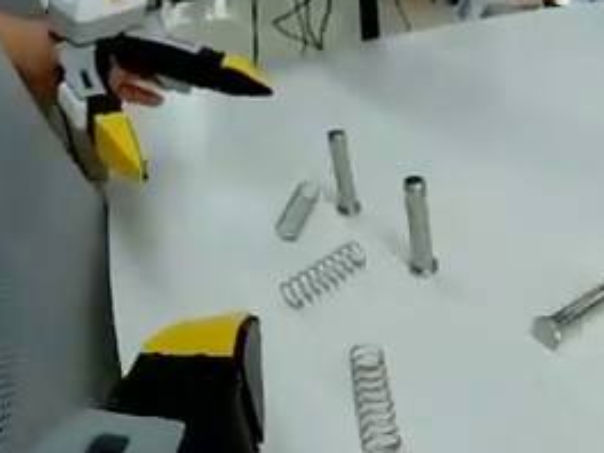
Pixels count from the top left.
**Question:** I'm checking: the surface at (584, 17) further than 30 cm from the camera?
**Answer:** yes

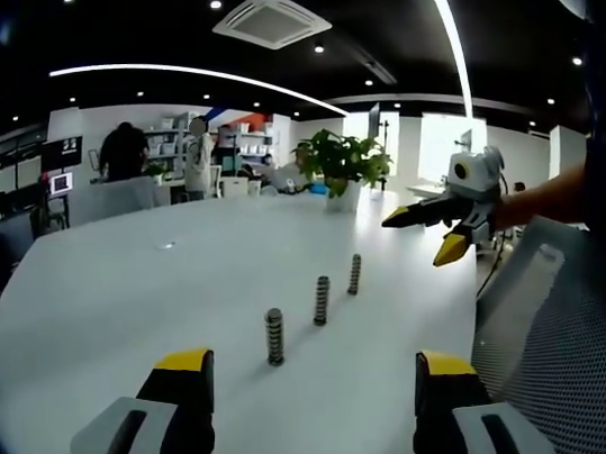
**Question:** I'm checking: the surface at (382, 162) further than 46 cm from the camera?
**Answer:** yes

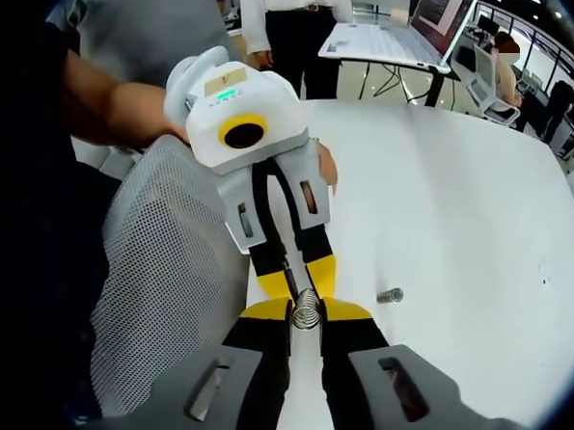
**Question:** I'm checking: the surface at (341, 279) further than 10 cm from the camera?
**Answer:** yes

